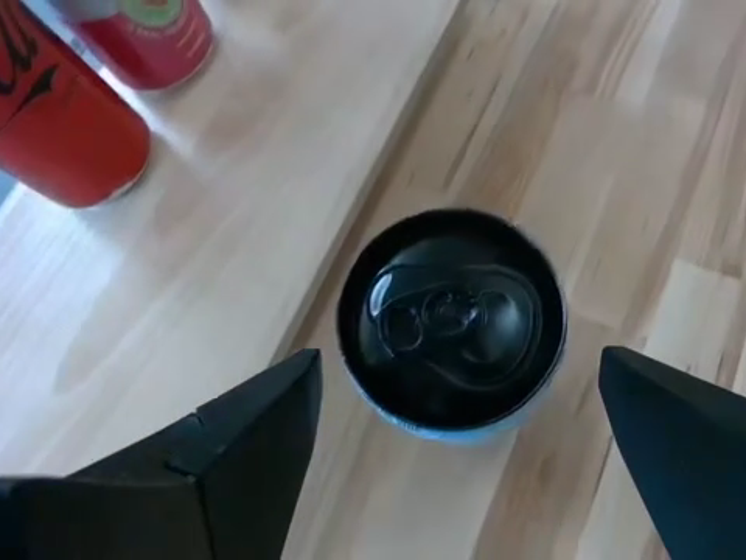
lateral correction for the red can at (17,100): left
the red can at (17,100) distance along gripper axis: 123 mm
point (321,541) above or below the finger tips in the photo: below
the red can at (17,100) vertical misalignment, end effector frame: 57 mm up
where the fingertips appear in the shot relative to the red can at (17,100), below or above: below
